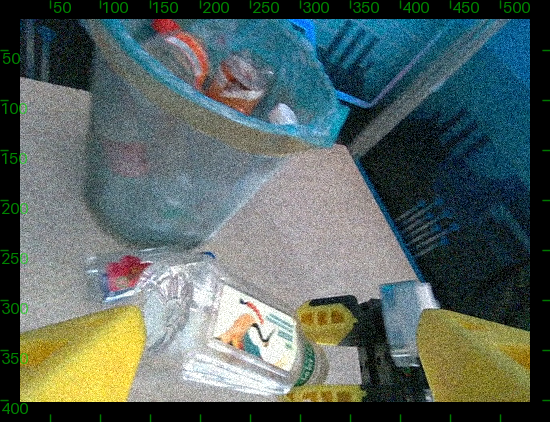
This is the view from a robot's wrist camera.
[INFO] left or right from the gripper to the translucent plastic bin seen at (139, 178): left
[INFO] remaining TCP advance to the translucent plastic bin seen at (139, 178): 23 centimeters
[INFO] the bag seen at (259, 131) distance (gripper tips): 18 centimeters
